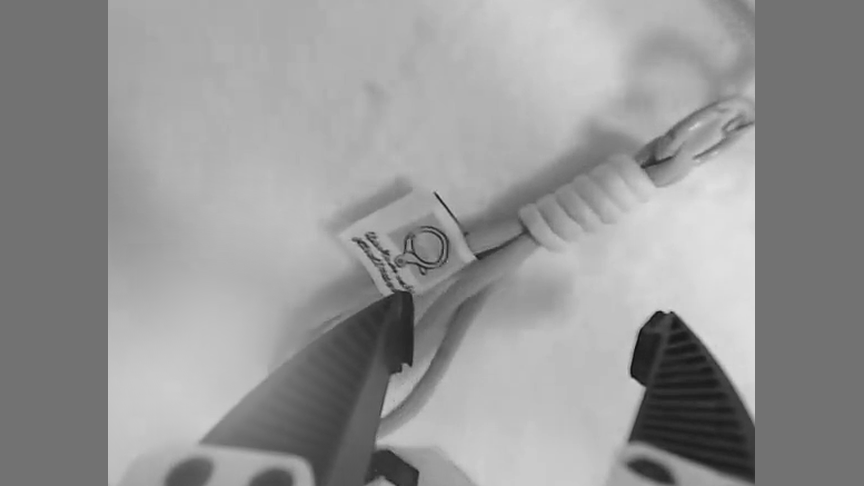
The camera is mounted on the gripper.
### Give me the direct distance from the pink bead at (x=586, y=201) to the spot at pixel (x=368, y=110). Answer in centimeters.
6.7 cm.

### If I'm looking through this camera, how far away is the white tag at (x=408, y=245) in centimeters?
15.4 cm.

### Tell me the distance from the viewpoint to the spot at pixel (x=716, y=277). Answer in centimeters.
14.3 cm.

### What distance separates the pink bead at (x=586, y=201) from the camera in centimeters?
14.0 cm.

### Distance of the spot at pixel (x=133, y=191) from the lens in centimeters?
16.0 cm.

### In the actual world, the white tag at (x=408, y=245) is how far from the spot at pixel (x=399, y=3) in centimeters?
6.7 cm.

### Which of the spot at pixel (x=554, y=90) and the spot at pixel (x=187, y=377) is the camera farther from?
The spot at pixel (x=187, y=377).

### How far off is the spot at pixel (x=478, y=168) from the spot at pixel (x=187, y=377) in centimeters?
12.7 cm.

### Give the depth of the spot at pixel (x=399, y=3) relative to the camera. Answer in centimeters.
13.2 cm.

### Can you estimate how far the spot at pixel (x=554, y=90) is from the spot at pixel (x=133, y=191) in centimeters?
13.1 cm.

